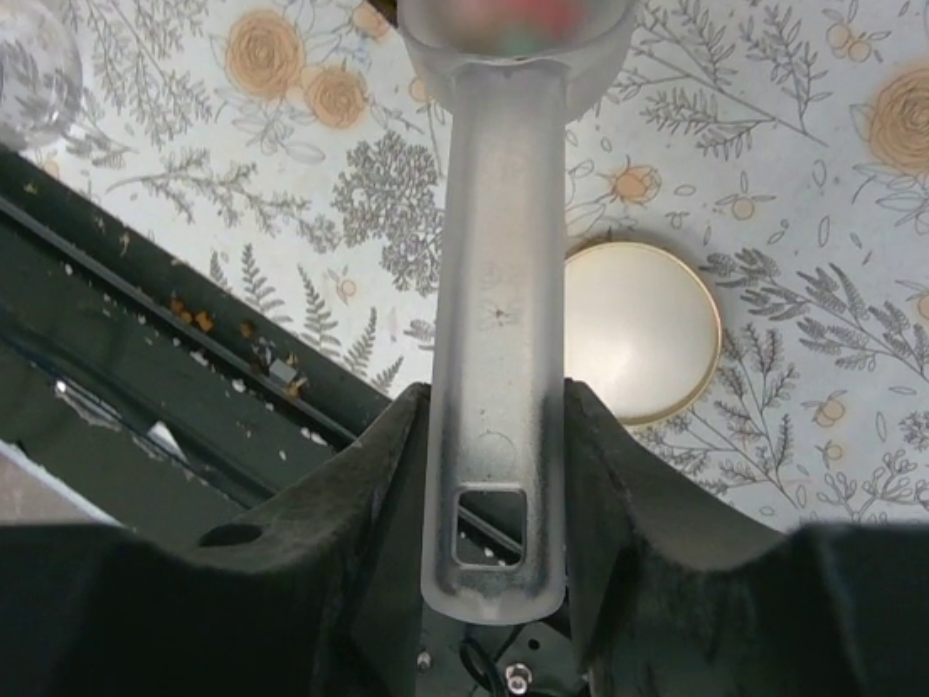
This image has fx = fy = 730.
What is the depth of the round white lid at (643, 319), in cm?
33.7
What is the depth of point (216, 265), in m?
0.371
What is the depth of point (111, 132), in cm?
36.7
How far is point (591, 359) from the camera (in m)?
0.337
